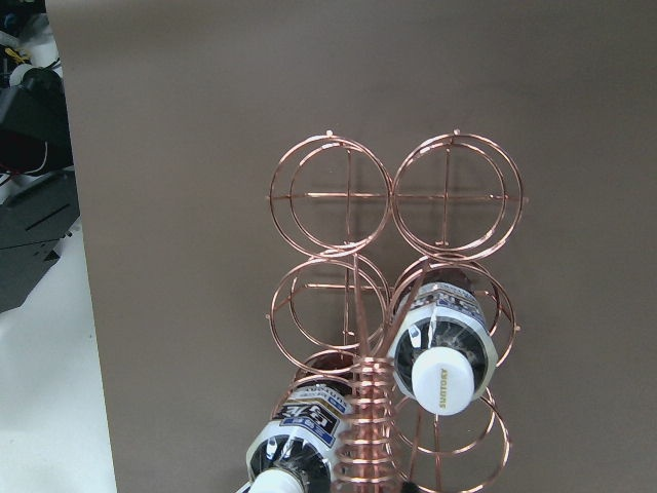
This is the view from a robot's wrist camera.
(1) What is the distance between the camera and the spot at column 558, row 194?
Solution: Roughly 42.8 cm from the viewpoint.
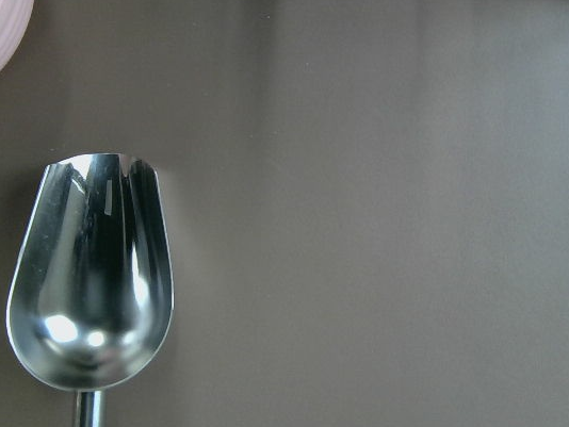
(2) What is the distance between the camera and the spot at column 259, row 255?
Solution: Roughly 35.1 cm from the viewpoint.
